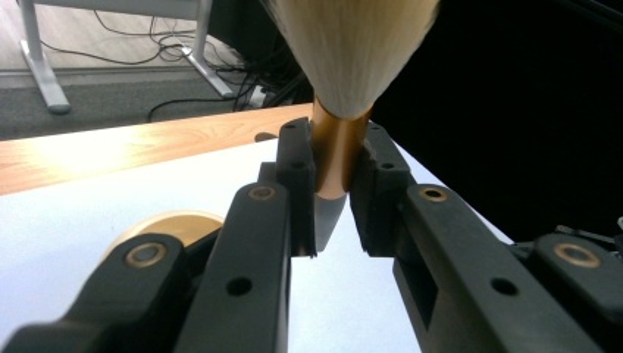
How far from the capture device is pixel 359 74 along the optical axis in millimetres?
76

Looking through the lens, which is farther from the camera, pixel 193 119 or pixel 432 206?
pixel 193 119

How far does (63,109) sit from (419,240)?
1.520m

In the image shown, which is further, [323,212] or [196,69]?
[196,69]

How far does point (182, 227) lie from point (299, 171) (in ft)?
0.546

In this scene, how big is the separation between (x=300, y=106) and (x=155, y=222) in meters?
0.486

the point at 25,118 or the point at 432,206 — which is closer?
the point at 432,206

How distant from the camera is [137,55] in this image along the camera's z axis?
172.4 centimetres

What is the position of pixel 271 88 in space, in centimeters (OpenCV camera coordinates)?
(-24.3, -52.7, 191.8)

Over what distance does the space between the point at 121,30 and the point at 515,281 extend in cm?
231.4

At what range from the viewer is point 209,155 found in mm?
420

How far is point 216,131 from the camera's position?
49.4 cm

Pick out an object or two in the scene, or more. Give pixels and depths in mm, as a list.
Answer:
- cream bristles [353,44]: 70 mm

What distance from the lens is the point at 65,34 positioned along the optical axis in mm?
1610

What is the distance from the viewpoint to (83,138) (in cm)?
38.6

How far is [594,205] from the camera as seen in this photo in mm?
1006

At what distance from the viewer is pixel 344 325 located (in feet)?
1.024

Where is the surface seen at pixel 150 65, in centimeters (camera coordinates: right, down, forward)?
(-87.0, -60.1, 171.3)
